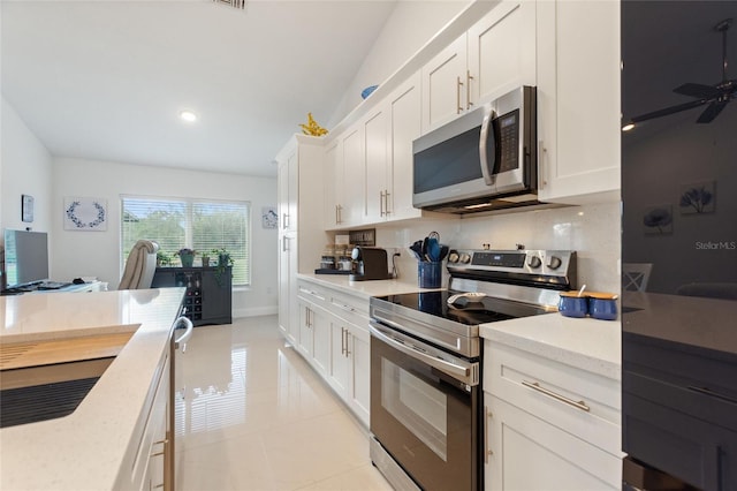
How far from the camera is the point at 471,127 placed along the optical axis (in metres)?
1.49

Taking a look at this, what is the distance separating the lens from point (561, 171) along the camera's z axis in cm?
119

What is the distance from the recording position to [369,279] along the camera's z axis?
260cm

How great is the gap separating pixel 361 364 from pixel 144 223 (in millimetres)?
4633

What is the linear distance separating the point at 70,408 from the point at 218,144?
4330mm

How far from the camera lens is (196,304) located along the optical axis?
4.70m

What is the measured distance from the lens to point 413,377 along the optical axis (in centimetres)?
141

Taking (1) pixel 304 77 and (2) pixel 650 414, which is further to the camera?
(1) pixel 304 77

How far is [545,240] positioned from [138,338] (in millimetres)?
1693

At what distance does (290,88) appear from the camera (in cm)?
341

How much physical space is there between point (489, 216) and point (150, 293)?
2.01 metres

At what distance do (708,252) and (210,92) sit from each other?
3952 mm

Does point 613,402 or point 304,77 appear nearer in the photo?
point 613,402

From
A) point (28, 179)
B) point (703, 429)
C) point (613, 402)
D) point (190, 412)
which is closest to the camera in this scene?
point (703, 429)

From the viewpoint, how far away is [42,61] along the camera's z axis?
275cm

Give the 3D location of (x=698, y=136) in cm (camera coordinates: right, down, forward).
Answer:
(57, -19, 54)

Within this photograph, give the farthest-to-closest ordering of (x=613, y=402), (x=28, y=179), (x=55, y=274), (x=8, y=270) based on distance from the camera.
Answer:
(x=55, y=274)
(x=28, y=179)
(x=8, y=270)
(x=613, y=402)

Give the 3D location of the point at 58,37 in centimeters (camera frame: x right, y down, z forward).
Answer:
(-252, -169, 254)

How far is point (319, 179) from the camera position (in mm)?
3396

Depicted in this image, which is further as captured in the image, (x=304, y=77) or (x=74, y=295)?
(x=304, y=77)

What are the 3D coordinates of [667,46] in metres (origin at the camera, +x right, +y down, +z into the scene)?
(0.55, -0.37, 0.58)

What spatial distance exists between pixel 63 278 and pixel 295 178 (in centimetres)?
371

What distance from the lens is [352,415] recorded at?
7.32 feet
